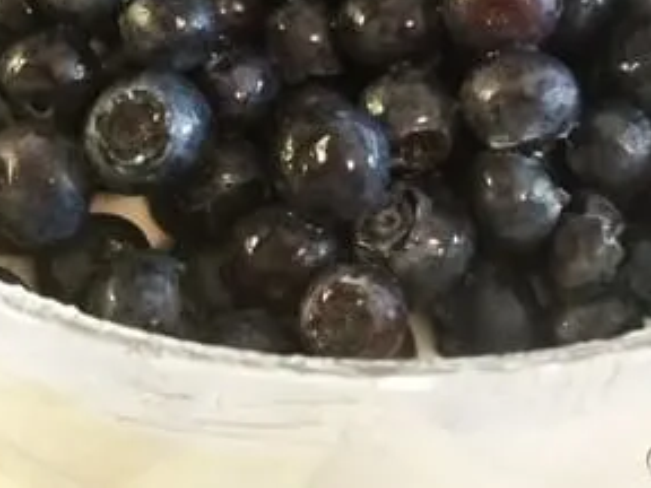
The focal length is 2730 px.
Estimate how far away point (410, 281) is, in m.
0.291
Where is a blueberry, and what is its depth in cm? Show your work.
Location: (331, 159)
Opposite edges: (292, 102), (367, 211)
Size in pixels = sqrt((367 - 292)^2 + (211 - 102)^2) = 132 px
Physical size: about 1.4 cm
Distance = focal length * physical size / size in pixels = 2730 * 1.4 / 132 = 29.0 cm
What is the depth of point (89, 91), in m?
0.306
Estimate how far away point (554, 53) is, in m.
0.308
